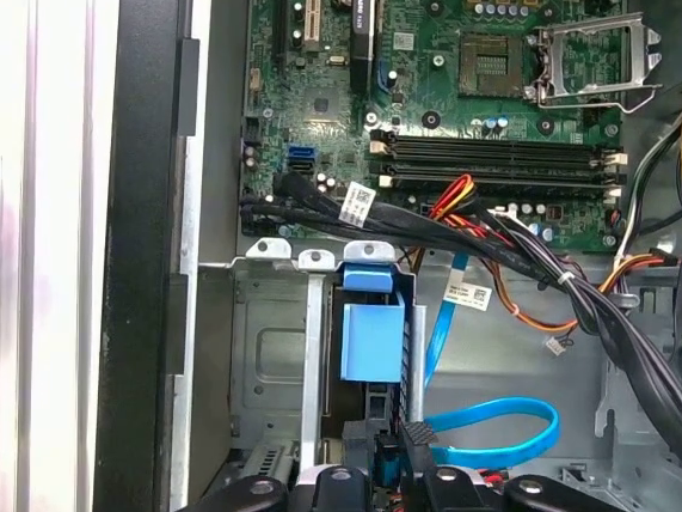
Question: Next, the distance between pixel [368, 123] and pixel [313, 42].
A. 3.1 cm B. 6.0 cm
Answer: B

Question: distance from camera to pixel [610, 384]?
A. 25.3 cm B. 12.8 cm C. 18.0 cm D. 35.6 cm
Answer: A

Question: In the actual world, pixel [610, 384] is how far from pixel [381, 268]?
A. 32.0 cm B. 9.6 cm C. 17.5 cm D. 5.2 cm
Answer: C

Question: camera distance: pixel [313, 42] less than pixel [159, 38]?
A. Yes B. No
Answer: B

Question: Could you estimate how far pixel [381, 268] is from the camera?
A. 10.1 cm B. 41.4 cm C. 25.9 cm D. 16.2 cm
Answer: D

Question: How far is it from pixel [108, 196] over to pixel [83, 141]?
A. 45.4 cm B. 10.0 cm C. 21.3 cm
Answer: C

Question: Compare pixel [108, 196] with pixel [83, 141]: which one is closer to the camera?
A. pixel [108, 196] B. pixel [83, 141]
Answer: A

